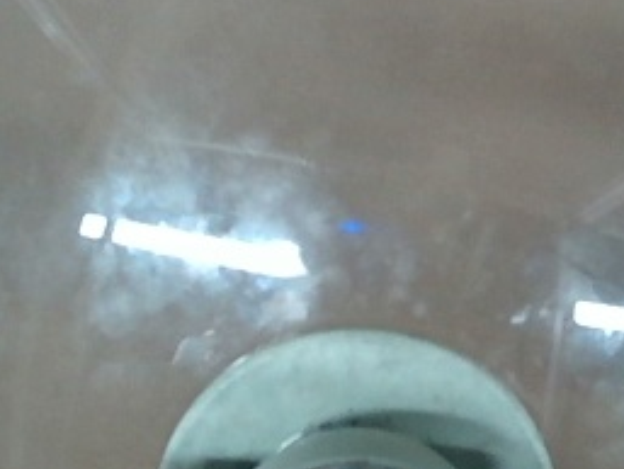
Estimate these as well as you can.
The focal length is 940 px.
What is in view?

A pale round object, a shiny brownish surface, bright reflections and a small blue spot.

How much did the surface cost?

I can't tell its price from a photo.

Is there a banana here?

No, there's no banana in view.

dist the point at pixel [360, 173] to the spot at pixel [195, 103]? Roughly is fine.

2 inches

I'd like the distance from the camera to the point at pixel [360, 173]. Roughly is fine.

11 inches

